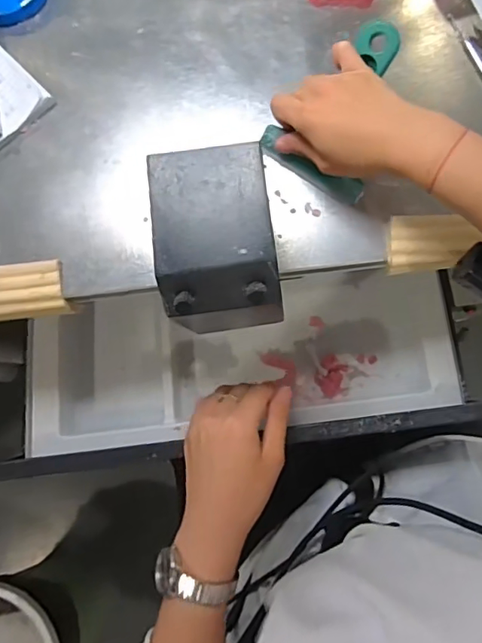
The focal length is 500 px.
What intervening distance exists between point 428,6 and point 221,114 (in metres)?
0.230

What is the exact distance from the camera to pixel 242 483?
404 millimetres

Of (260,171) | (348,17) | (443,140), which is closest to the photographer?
(443,140)

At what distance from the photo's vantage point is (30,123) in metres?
0.451

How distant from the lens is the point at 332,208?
1.386ft

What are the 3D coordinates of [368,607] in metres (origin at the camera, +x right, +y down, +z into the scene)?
(0.078, 0.166, 0.318)

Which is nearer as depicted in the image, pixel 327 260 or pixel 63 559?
pixel 327 260

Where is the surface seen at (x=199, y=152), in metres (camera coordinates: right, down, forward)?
(-0.029, -0.122, 0.348)

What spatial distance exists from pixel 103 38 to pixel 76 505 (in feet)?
3.558

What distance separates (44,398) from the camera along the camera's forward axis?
561 mm

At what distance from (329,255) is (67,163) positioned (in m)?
0.247

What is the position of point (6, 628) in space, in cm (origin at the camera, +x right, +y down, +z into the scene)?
(-41.5, 54.1, 105.0)

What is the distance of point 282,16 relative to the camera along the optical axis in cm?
44.9

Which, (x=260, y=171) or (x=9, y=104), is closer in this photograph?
(x=260, y=171)

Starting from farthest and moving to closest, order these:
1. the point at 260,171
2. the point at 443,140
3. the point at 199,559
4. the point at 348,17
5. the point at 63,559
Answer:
the point at 63,559, the point at 348,17, the point at 199,559, the point at 260,171, the point at 443,140

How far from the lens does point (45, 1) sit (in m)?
0.475

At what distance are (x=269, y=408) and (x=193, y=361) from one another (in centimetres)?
17.0

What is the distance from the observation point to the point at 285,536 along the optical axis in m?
0.533

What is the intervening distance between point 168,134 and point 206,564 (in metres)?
0.350

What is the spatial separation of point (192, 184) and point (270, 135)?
12.0 cm

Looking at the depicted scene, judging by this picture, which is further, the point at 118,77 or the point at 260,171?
the point at 118,77

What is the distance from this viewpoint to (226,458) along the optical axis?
15.78 inches

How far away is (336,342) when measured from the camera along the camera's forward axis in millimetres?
568
